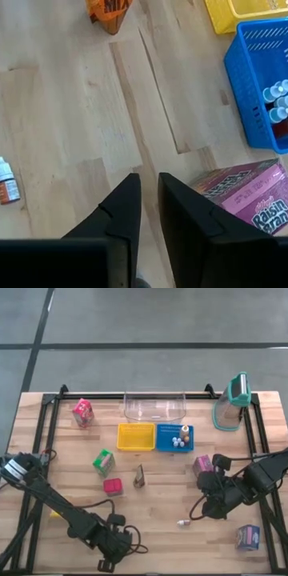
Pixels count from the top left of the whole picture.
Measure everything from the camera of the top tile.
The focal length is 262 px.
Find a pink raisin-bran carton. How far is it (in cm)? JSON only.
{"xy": [260, 196], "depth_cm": 18.2}
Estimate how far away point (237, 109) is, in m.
0.333
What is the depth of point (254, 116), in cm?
29.7
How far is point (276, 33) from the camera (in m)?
0.320
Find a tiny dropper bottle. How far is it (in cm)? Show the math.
Location: (6, 180)
Endpoints: (0, 157), (11, 202)
Size in the image = √((11 - 0)² + (202 - 157)²) = 46 px
True size ≈ 4.8 cm
Depth = focal length × true size / size in the image = 262 × 4.8 / 46 = 27.3 cm
